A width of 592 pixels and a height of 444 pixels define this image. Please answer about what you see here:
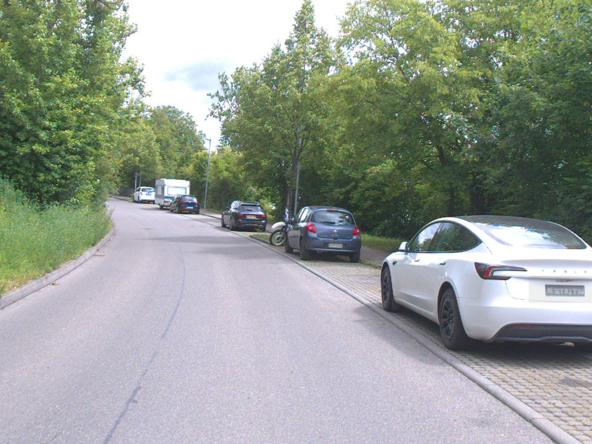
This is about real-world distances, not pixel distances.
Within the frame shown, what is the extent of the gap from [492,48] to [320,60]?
10369mm

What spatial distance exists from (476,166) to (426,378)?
1407 cm

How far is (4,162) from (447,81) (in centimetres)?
1301

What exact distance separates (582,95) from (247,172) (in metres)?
33.3

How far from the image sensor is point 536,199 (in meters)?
16.9

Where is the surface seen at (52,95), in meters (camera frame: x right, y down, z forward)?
(-7.23, -3.57, 20.40)

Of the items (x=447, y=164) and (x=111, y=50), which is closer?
(x=447, y=164)

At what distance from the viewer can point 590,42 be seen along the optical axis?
15.1 meters

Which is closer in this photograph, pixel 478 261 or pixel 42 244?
pixel 478 261

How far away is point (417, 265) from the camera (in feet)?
30.1

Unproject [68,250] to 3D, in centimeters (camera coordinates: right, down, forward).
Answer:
(-516, 61, 1569)

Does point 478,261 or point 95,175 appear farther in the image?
point 95,175

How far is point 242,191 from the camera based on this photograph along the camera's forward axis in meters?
54.0

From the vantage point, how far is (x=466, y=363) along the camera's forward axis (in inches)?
276

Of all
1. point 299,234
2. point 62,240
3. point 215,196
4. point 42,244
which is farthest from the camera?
point 215,196

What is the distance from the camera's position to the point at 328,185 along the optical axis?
3876cm

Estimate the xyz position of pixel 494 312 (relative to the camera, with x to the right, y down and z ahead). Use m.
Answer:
(2.02, 0.87, 7.03)

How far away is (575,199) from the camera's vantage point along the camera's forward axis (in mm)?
13658

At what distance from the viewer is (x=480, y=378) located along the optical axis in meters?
6.47

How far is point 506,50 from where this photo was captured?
18.5 meters

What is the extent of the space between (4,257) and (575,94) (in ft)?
40.8

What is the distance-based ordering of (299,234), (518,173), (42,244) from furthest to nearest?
(299,234) → (518,173) → (42,244)

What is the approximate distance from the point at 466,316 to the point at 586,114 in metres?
7.73
